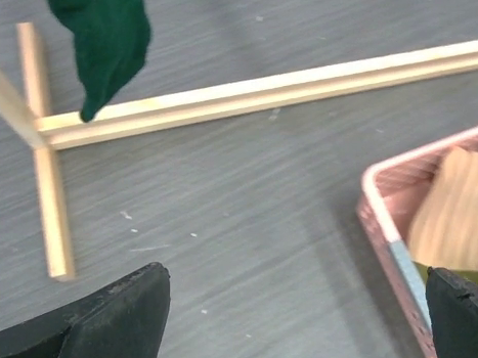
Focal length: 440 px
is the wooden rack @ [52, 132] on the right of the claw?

no

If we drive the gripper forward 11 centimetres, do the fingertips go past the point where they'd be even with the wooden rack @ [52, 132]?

no

